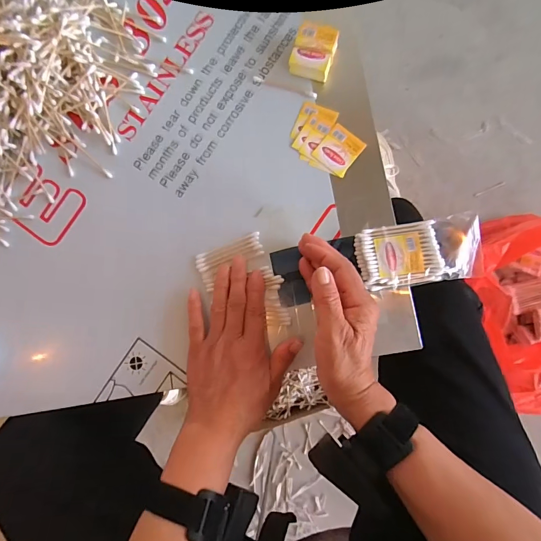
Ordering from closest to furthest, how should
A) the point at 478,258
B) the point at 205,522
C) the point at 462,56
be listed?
the point at 205,522 < the point at 478,258 < the point at 462,56

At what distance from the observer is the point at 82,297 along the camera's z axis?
393 millimetres

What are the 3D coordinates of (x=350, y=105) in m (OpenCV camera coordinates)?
(0.086, -0.178, 0.386)

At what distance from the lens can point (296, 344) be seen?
34.6 cm

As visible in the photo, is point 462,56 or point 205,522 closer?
point 205,522

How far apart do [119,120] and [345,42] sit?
26.2 cm

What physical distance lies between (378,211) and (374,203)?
10mm

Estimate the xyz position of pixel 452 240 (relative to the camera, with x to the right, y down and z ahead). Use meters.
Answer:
(0.181, -0.030, 0.355)

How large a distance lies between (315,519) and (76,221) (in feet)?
2.499

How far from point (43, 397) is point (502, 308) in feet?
2.179

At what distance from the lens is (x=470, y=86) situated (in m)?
0.877

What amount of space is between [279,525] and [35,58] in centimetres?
53.2

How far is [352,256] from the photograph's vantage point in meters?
0.369

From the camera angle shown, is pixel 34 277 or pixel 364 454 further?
pixel 34 277

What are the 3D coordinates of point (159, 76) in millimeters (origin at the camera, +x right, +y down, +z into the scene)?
(-124, -217, 400)

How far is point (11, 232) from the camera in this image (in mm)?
401

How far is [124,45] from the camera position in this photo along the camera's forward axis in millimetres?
403

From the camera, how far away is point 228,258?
1.227ft

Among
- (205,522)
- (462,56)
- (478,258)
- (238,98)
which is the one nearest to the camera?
(205,522)

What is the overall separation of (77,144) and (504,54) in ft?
3.228

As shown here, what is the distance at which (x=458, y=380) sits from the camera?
353 millimetres

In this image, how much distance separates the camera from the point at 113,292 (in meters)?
0.391

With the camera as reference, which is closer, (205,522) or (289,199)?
(205,522)
